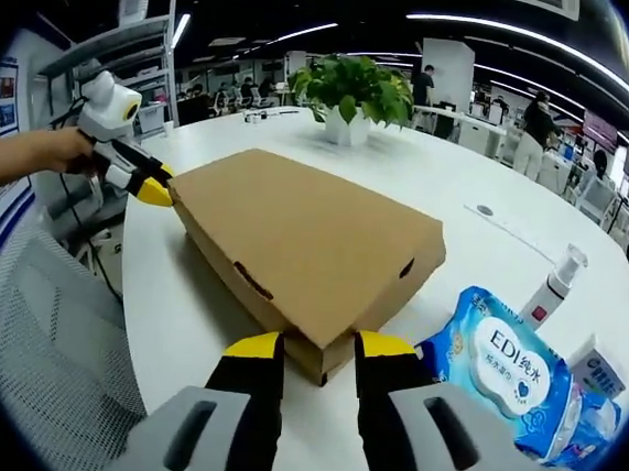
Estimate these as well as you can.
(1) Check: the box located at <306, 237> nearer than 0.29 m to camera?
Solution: yes
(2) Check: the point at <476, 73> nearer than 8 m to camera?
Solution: yes
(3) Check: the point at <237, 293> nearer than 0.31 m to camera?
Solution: yes
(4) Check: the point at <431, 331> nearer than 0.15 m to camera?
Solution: no
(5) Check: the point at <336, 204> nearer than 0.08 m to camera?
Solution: no
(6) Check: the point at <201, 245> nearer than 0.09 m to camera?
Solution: no
